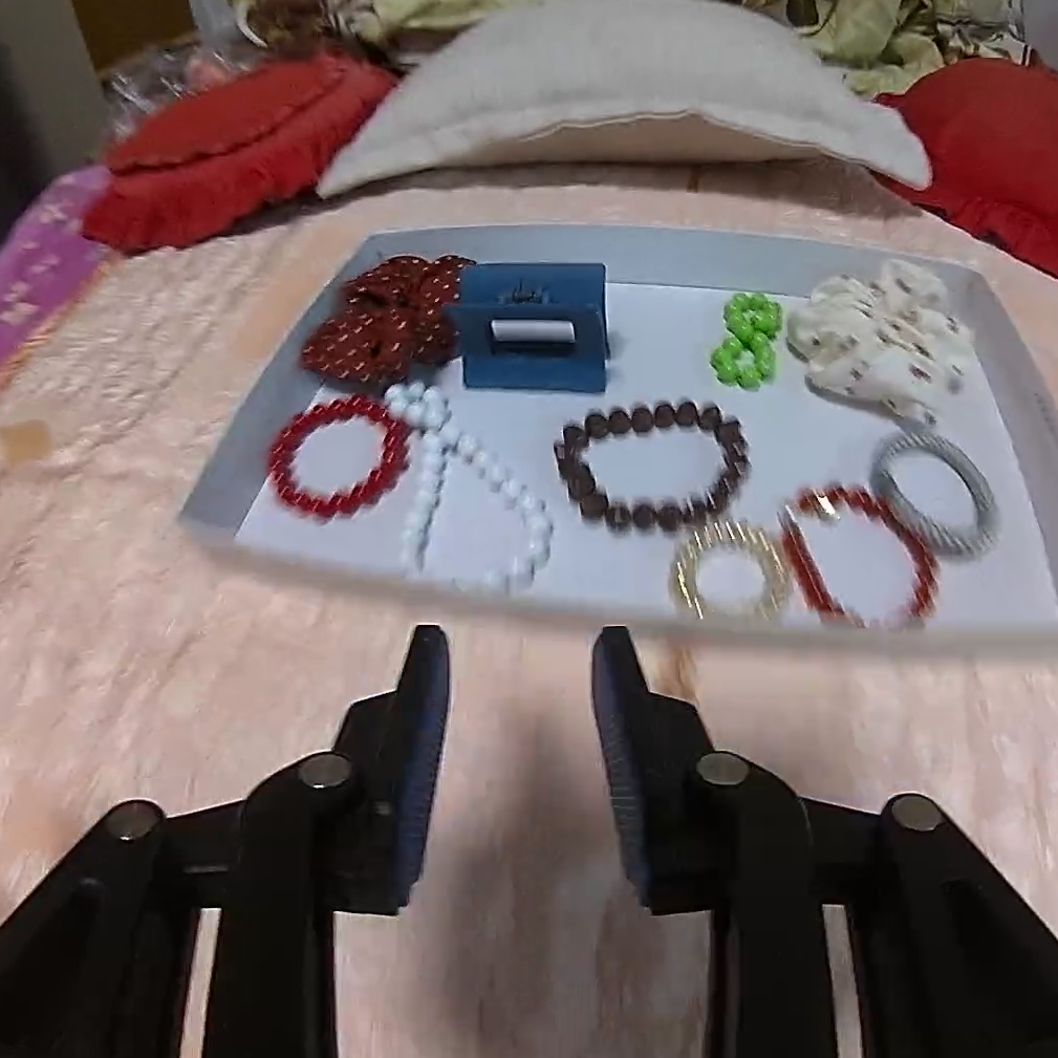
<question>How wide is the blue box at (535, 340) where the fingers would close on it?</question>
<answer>6.4 cm</answer>
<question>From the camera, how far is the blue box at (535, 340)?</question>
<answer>27.7 cm</answer>
